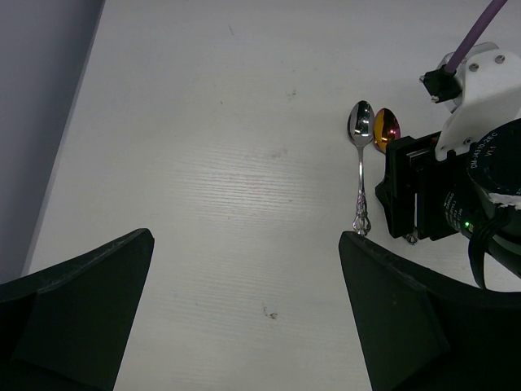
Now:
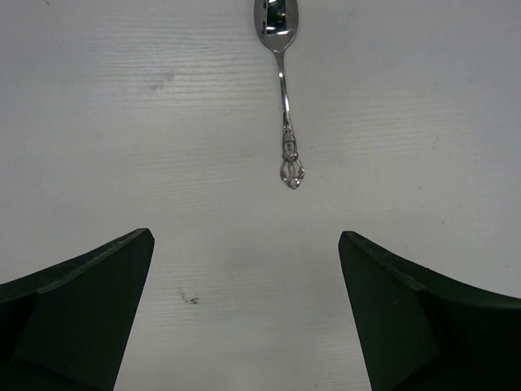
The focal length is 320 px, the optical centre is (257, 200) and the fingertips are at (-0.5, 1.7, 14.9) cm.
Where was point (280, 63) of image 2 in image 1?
[360, 153]
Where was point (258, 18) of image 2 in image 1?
[351, 124]
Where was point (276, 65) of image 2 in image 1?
[357, 154]
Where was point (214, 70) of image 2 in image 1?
[314, 151]
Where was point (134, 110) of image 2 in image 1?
[259, 167]
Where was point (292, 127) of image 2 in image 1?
[364, 193]
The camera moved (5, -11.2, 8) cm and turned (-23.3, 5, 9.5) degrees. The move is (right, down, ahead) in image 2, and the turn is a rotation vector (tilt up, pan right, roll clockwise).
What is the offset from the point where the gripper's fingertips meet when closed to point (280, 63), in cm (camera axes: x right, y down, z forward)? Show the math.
Match in image 1: (360, 153)
Lens distortion: small
Without the rotation = (360, 153) rotated by (23.3, -5, -9.5) degrees = (322, -11)
Parallax in y = -11 - 63 = -74 px
Pixels from centre = -11 - 200 = -211 px
Depth = (focal length * move down - pixels from centre * move ahead) / parallax = (320 * (-11.2) - (-211) * 8) / (-74) = (-3584 - (-1688)) / (-74) = -1896 / (-74) = 25.6 cm
Right of the camera ≈ 1.9 cm
Down from the camera ≈ -11.1 cm
Offset = (right, down, depth) - fingertips = (1.9, -11.1, 25.6) - (-0.5, 1.7, 14.9) = (2.4, -12.8, 10.7) cm
If I closed now, would that point be between the fingertips? no
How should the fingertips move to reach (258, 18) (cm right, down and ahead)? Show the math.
Match in image 1: (351, 124)
Lens distortion: small
Without the rotation = (351, 124) rotated by (23.3, -5, -9.5) degrees = (310, -50)
Parallax in y = -50 - 18 = -68 px
Pixels from centre = -50 - 200 = -250 px
Depth = (focal length * move down - pixels from centre * move ahead) / parallax = (320 * (-11.2) - (-250) * 8) / (-68) = (-3584 - (-2000)) / (-68) = -1584 / (-68) = 23.3 cm
Right of the camera ≈ 0.1 cm
Down from the camera ≈ -13.5 cm
Offset = (right, down, depth) - fingertips = (0.1, -13.5, 23.3) - (-0.5, 1.7, 14.9) = (0.6, -15.2, 8.4) cm
If I closed now, would that point be between the fingertips? no
